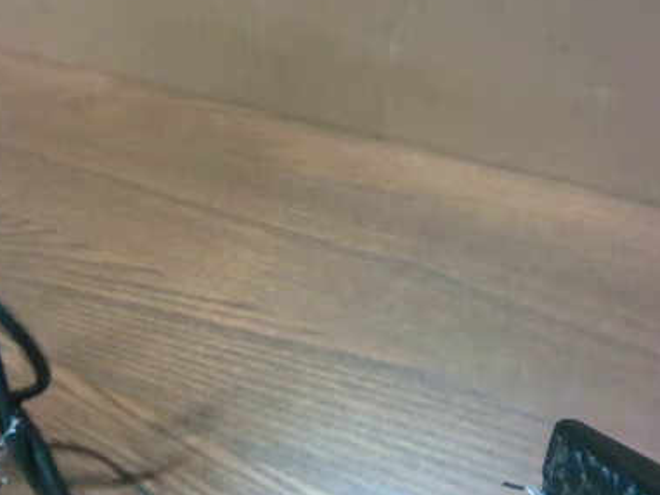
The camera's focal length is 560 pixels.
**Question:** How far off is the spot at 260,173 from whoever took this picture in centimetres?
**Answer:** 60.5 cm

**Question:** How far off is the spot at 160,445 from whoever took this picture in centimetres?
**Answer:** 41.8 cm

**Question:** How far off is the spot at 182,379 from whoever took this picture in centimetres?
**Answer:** 45.3 cm

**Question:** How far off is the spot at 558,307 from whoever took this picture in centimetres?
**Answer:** 49.9 cm

